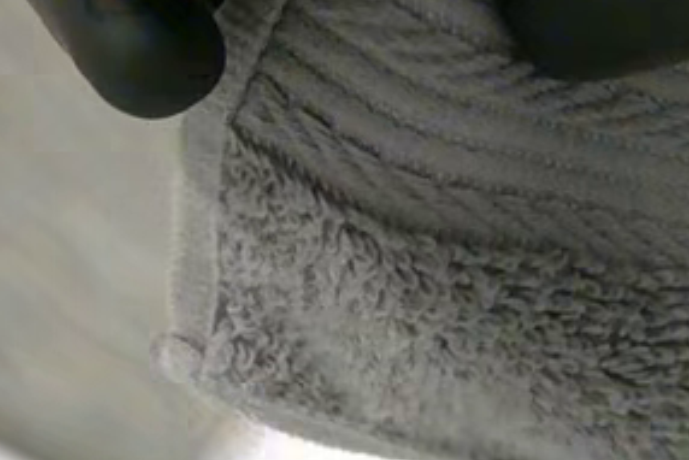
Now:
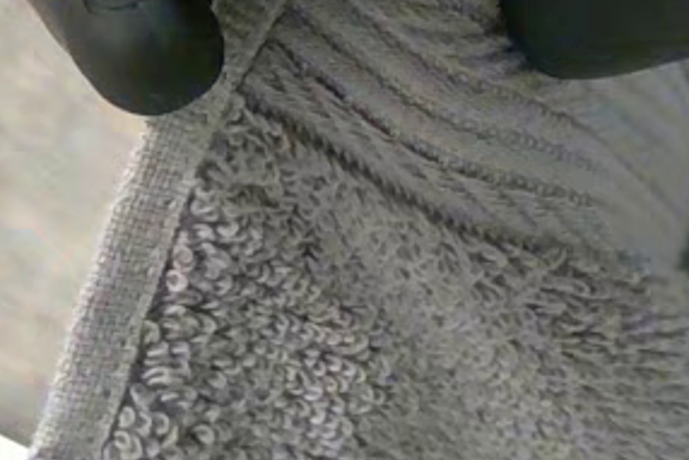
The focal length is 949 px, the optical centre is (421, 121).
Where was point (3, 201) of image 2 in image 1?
[65, 202]
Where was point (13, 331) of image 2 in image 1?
[67, 351]
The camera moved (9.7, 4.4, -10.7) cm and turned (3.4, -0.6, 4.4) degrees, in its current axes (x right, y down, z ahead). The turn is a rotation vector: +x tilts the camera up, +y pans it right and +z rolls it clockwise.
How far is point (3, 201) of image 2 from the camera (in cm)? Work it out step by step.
In image 1: (65, 202)
Lens distortion: small
Corrected for the turn = (65, 202) rotated by (-3.4, 0.6, -4.4) degrees = (83, 286)
Shift in y = 286 - 201 = 85 px
Pixels from centre = 286 - 121 = 165 px
Depth = (focal length * move down - pixels from centre * move ahead) / shift = (949 * 4.4 - 165 * (-10.7)) / 85 = (4175.6 - (-1765.5)) / 85 = 5941.1 / 85 = 69.9 cm
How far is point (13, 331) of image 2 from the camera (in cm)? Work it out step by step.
In image 1: (67, 351)
Lens distortion: small
Corrected for the turn = (67, 351) rotated by (-3.4, 0.6, -4.4) degrees = (93, 437)
Shift in y = 437 - 331 = 106 px
Pixels from centre = 437 - 121 = 316 px
Depth = (focal length * move down - pixels from centre * move ahead) / shift = (949 * 4.4 - 316 * (-10.7)) / 106 = (4175.6 - (-3381.2)) / 106 = 7556.8 / 106 = 71.3 cm
